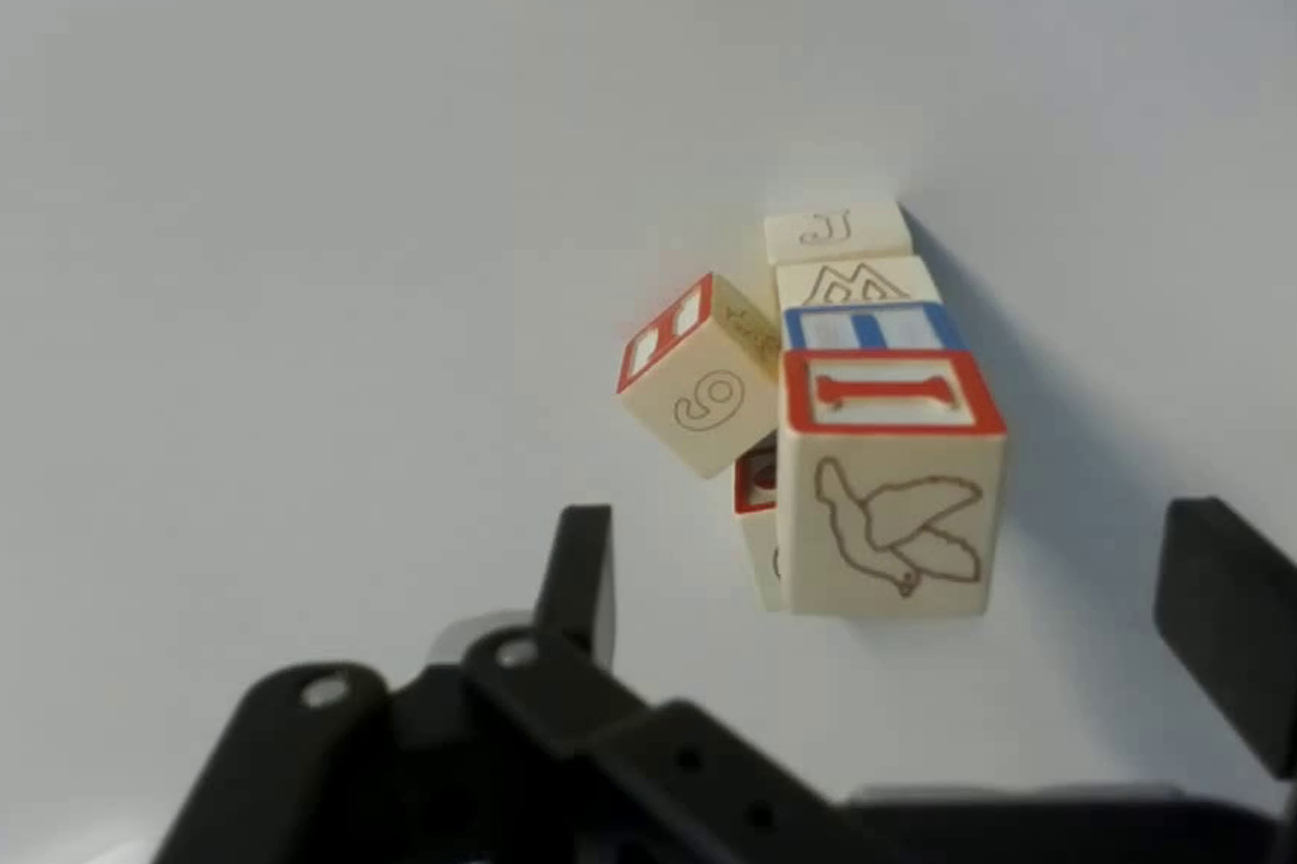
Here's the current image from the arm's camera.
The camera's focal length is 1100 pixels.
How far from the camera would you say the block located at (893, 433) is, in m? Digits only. 0.158
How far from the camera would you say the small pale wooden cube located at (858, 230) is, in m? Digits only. 0.235
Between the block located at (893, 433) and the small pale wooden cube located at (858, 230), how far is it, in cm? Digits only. 8.8
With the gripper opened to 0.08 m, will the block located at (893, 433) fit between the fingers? yes
